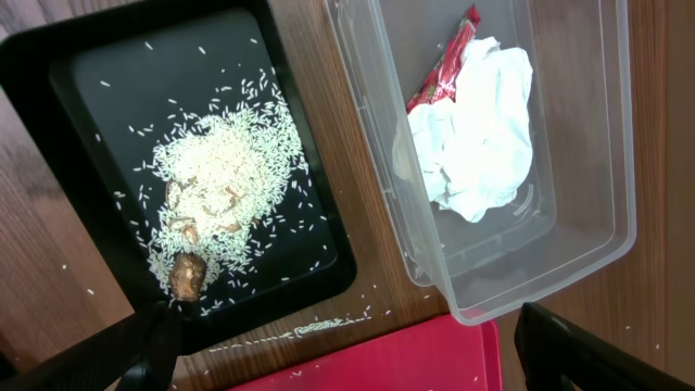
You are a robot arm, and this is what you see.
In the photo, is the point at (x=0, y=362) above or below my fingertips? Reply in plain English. In the photo, the point at (x=0, y=362) is below the fingertips.
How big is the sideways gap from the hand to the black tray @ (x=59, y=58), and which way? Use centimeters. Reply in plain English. Probably 21.7 cm left.
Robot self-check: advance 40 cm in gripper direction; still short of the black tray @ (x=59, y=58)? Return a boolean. false
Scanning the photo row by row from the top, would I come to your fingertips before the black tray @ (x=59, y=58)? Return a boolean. False.
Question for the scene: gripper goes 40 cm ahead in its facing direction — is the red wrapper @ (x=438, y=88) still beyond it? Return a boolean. false
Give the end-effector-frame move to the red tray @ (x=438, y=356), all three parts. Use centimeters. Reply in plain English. Roughly 10.9 cm right, 28.7 cm down and 22.3 cm forward.
